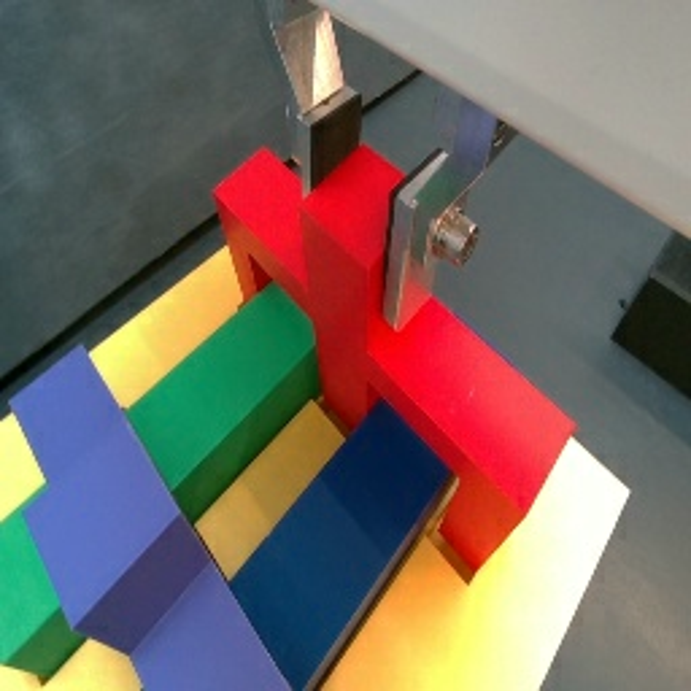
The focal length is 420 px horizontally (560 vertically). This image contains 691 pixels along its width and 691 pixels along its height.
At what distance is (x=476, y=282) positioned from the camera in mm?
326

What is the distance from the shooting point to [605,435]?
266 millimetres

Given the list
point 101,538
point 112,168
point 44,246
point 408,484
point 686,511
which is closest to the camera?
point 101,538

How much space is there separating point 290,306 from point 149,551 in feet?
0.36

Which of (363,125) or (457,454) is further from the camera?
(363,125)

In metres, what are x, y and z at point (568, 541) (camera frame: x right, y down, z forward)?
(0.100, 0.063, 0.182)

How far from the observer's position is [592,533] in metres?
0.18

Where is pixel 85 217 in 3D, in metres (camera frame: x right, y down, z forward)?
(-0.179, -0.070, 0.297)

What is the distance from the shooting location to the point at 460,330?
150 mm

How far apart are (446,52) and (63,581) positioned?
12.2cm

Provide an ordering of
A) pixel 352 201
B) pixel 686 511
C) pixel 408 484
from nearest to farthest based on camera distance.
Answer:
1. pixel 352 201
2. pixel 408 484
3. pixel 686 511

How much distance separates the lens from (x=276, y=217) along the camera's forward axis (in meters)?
0.18

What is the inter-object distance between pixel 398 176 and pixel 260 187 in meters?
0.07

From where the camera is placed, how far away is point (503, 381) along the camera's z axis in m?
0.14

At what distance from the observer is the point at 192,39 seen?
1.087 feet

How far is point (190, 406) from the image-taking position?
178mm

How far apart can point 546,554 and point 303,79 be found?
169 mm

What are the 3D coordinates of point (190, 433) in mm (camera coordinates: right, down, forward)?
(-60, 26, 172)

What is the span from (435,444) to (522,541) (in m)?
0.07

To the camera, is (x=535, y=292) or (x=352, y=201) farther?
(x=535, y=292)

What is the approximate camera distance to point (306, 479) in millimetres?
194

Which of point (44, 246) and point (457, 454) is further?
point (44, 246)

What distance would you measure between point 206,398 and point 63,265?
0.604 feet
